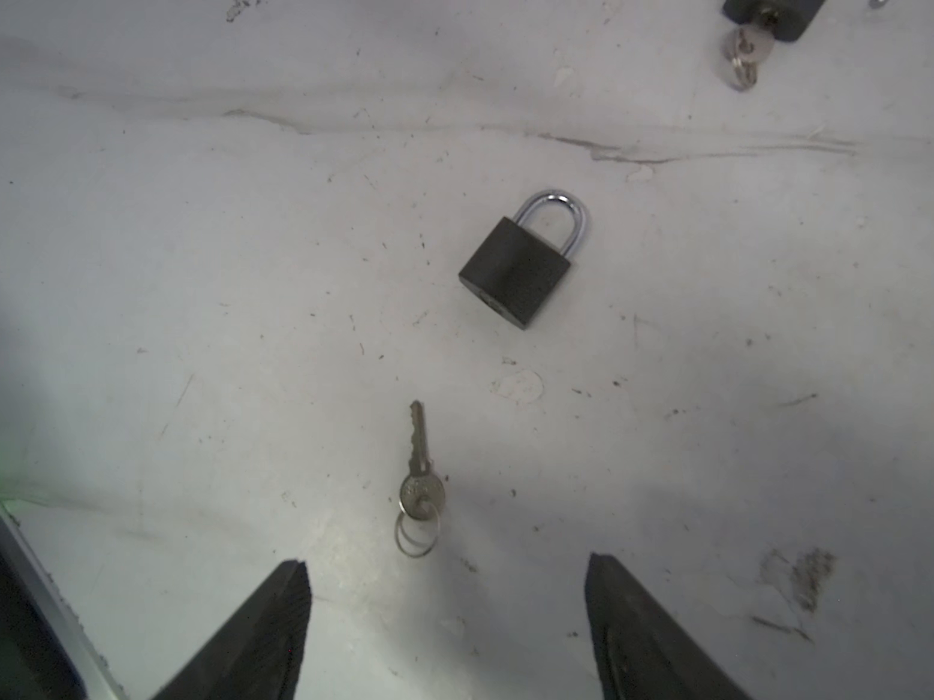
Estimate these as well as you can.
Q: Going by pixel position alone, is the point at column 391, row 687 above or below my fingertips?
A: Below
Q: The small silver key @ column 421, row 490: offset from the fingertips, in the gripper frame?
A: 0.7 cm left, 2.2 cm down, 4.8 cm forward
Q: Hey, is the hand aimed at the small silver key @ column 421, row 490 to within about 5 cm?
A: Yes
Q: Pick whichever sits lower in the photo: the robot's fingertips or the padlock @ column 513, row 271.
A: The robot's fingertips
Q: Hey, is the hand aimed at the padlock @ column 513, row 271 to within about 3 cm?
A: No
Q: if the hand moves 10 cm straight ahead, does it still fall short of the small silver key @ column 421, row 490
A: No
